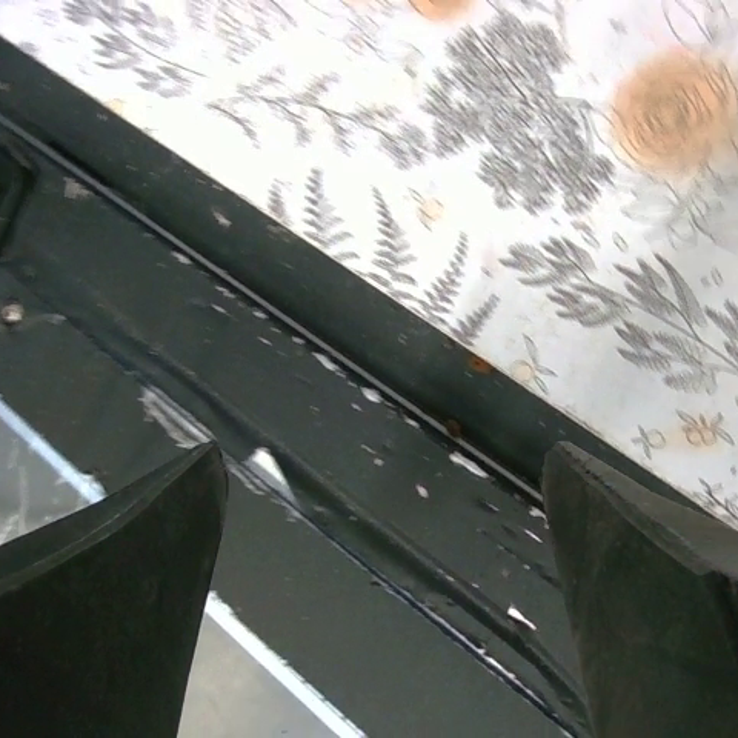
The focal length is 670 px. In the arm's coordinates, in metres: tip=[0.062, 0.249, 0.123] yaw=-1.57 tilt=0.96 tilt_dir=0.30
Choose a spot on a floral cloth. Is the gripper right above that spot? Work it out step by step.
Floral cloth: pixel (684, 192)
Spot straight below the gripper: (503, 432)
Gap right in the picture ≈ 0.066 m
Gap up in the picture ≈ 0.084 m
Picture right, in the arm's axes = (cos(yaw), sin(yaw)) = (cos(-1.57), sin(-1.57)) = (0.001, -1.000)
Picture up, in the arm's axes = (-sin(yaw), cos(yaw)) = (1.000, 0.001)
Move = gap right · picture right + gap up · picture up = 0.066 · (0.001, -1.000) + 0.084 · (1.000, 0.001) = (0.084, -0.066) m
Target = tip + move = (0.062, 0.249) + (0.084, -0.066) = (0.146, 0.183) m
Distance to move = √(0.084² + (-0.066)²) = 0.107 m
Lined up (within 0.02 m)? 0.107 ≥ 0.02, so no
